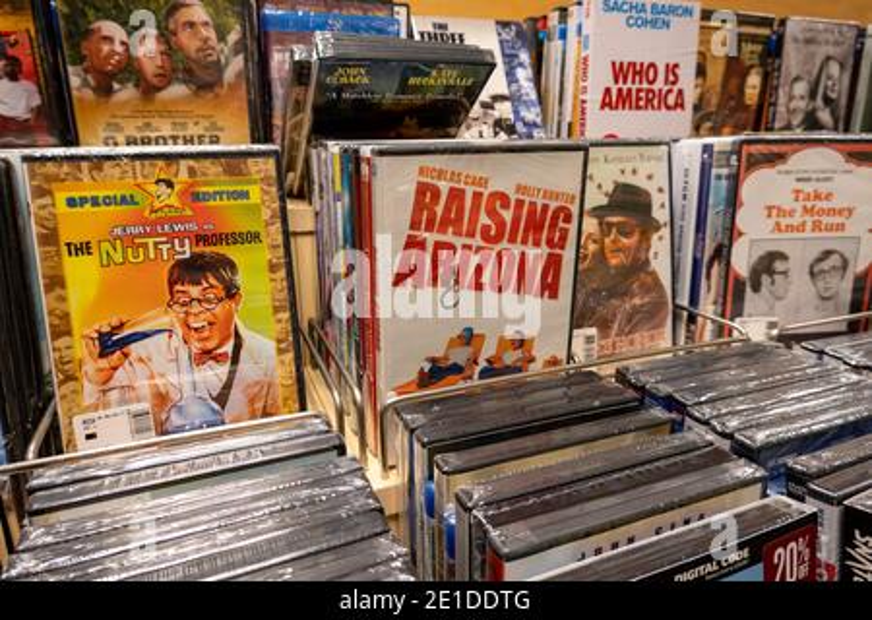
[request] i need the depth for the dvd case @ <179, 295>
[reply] 0.468 m
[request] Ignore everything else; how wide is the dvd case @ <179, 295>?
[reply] 0.138 m
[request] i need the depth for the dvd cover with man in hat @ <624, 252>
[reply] 0.556 m
